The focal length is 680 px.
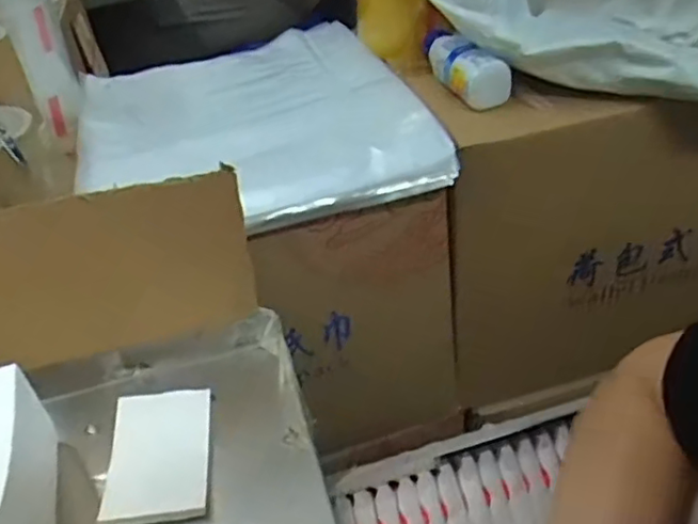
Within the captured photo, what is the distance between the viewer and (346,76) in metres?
0.710

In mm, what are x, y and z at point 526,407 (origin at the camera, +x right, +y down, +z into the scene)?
(227, 186, 871)

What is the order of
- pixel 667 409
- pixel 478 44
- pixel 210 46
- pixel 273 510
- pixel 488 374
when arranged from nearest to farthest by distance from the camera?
1. pixel 667 409
2. pixel 273 510
3. pixel 478 44
4. pixel 488 374
5. pixel 210 46

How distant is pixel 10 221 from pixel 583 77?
0.489 meters

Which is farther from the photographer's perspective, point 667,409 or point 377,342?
point 377,342

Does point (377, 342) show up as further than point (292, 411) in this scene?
Yes

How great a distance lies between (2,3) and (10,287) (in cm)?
35.2

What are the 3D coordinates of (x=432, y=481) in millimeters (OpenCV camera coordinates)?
(58, 153, 474)

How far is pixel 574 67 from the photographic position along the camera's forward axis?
23.99 inches

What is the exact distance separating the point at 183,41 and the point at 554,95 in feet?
3.993

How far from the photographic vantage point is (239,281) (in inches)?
20.07

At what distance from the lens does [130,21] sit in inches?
65.46

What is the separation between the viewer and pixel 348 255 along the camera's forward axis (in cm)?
65.9

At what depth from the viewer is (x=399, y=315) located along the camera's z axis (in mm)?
746

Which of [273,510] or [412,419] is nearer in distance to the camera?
[273,510]

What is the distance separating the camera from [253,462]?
0.460m

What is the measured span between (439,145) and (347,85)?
0.466ft

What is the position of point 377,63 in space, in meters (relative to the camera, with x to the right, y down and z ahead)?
(0.030, -0.213, 0.726)

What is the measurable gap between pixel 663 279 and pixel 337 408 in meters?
0.397

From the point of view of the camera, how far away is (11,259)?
445 mm

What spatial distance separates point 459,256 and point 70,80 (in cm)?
47.2

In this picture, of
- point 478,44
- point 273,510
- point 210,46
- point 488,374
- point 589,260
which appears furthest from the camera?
point 210,46

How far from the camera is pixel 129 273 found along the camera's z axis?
0.475m
